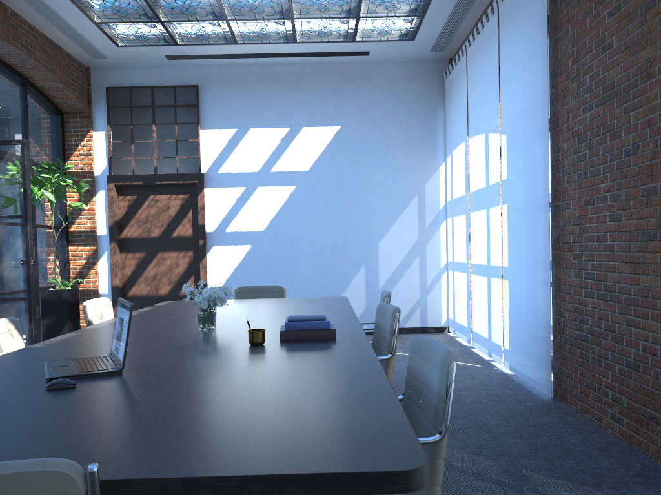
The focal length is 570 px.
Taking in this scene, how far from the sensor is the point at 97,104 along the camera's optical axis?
27.3 feet

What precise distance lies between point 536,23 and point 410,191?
12.5 feet

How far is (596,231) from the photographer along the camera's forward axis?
3.97 m

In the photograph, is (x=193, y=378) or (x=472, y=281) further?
(x=472, y=281)

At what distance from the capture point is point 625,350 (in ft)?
11.9

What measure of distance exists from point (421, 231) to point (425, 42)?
2.60 m

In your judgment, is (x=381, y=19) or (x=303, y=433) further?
(x=381, y=19)

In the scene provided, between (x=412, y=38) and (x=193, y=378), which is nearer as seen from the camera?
(x=193, y=378)

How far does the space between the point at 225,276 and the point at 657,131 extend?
6275 millimetres

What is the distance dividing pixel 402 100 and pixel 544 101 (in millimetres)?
3957

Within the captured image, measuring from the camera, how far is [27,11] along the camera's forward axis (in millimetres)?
6315

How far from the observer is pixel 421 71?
8.35m

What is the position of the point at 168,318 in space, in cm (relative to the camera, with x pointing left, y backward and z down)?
(118, -417, 35)

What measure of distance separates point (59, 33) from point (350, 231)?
4.52 meters

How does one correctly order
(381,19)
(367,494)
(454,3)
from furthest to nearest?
1. (381,19)
2. (454,3)
3. (367,494)

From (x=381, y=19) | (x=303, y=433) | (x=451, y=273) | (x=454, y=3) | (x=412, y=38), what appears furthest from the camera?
(x=451, y=273)

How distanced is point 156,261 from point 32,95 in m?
2.72

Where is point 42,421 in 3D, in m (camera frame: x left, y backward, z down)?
(0.83, -1.65, 0.44)

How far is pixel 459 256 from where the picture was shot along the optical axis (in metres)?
7.63

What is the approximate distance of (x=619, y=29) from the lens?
11.8 feet

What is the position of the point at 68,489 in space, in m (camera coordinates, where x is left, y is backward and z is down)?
(0.47, -1.03, 0.40)

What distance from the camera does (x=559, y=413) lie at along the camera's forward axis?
4325 mm

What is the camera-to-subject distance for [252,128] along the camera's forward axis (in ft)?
27.4
